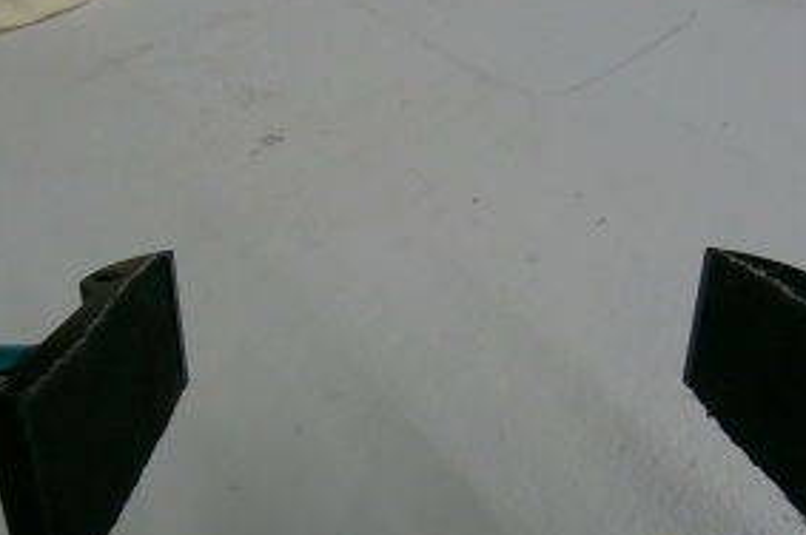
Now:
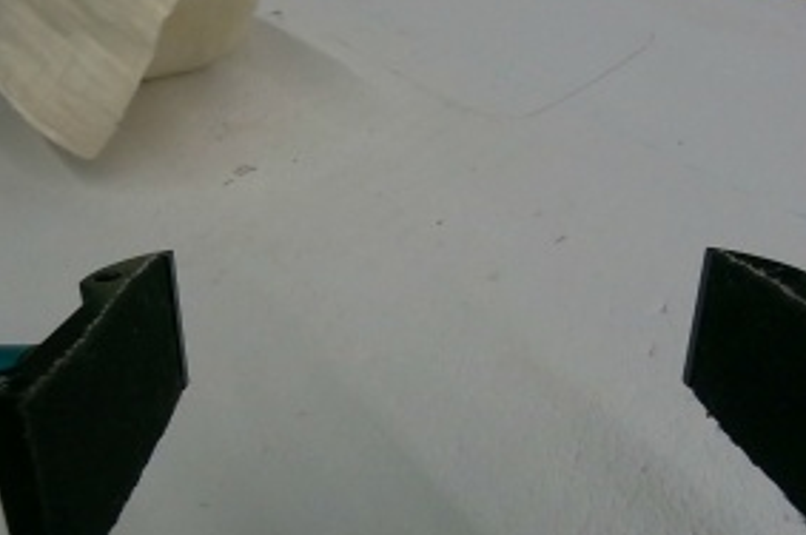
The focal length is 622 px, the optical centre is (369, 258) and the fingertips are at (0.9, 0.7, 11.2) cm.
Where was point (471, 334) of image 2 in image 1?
[509, 317]
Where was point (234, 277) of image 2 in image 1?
[262, 251]
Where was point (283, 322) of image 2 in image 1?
[314, 300]
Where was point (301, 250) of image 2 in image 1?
[332, 225]
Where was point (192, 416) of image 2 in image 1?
[220, 395]
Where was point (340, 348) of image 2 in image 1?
[373, 328]
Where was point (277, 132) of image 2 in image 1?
[305, 101]
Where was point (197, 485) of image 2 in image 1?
[226, 467]
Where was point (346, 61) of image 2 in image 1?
[375, 29]
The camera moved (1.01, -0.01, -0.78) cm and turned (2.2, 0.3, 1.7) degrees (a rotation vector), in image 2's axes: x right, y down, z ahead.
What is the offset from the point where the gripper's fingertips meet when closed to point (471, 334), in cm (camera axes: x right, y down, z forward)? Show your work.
In image 1: (509, 317)
Lens distortion: small
With the camera's turn undone = (509, 317) rotated by (-2.2, -0.3, -1.7) degrees = (508, 337)
Shift in x = 508 − 471 = 37 px
Pixels from centre = 508 − 369 = 139 px
Depth = (focal length × move right − pixels from centre × move ahead) ÷ shift = (622 × 1.01 − 139 × (-0.78)) ÷ 37 = (628.22 − (-108.42)) ÷ 37 = 736.64 ÷ 37 = 19.9 cm
Right of the camera = (x − centre x) × depth ÷ focal length = (471 − 369) × 19.9 ÷ 622 = 3.3 cm
Down from the camera = (y − centre y) × depth ÷ focal length = (334 − 258) × 19.9 ÷ 622 = 2.4 cm
From the fingertips = (right, down, depth) − fingertips = (3.3, 2.4, 19.9) − (0.9, 0.7, 11.2) = (2.4, 1.7, 8.7) cm
Between the fingers? no
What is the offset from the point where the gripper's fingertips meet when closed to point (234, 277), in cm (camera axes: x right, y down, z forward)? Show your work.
In image 1: (262, 251)
Lens distortion: small
With the camera's turn undone = (262, 251) rotated by (-2.2, -0.3, -1.7) degrees = (259, 278)
Shift in x = 259 − 234 = 25 px
Pixels from centre = 259 − 369 = -110 px
Depth = (focal length × move right − pixels from centre × move ahead) ÷ shift = (622 × 1.01 − (-110) × (-0.78)) ÷ 25 = (628.22 − 85.8) ÷ 25 = 542.42 ÷ 25 = 21.7 cm
Right of the camera = (x − centre x) × depth ÷ focal length = (234 − 369) × 21.7 ÷ 622 = -4.7 cm
Down from the camera = (y − centre y) × depth ÷ focal length = (277 − 258) × 21.7 ÷ 622 = 0.7 cm
From the fingertips = (right, down, depth) − fingertips = (-4.7, 0.7, 21.7) − (0.9, 0.7, 11.2) = (-5.6, 0.0, 10.5) cm
Between the fingers? no
